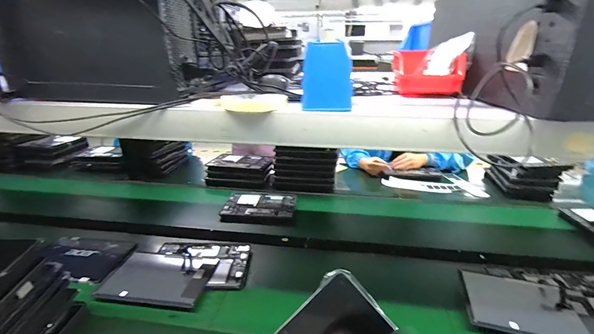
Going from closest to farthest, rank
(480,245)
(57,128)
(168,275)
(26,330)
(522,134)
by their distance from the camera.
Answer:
(522,134), (57,128), (26,330), (168,275), (480,245)

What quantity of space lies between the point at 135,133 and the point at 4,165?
1.74m

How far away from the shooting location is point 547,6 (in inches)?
12.89

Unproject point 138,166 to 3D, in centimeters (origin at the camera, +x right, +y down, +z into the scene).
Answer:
(-79.7, -0.4, 148.2)

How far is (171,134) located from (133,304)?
451mm

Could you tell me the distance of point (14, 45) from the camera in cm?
50.2

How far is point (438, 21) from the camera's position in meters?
0.64

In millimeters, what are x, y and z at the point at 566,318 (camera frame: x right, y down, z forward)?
(546, 307, 597)

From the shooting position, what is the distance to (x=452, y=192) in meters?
1.20

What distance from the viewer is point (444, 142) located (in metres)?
0.39

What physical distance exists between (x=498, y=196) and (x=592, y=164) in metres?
0.67

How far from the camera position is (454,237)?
104.8cm

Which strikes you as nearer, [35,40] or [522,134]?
[522,134]

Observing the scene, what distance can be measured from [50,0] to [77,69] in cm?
22.0

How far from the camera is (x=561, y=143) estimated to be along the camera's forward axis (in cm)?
37.1

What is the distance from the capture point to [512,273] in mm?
715

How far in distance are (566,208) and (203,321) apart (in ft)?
4.02

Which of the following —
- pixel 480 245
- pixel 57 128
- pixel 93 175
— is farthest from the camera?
pixel 93 175

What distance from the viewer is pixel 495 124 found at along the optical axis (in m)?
0.36

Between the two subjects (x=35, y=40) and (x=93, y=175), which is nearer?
(x=35, y=40)

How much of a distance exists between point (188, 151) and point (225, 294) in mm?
1014

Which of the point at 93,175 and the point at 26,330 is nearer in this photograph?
the point at 26,330

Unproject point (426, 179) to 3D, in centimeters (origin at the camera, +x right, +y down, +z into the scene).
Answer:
(56.6, 5.3, 128.8)
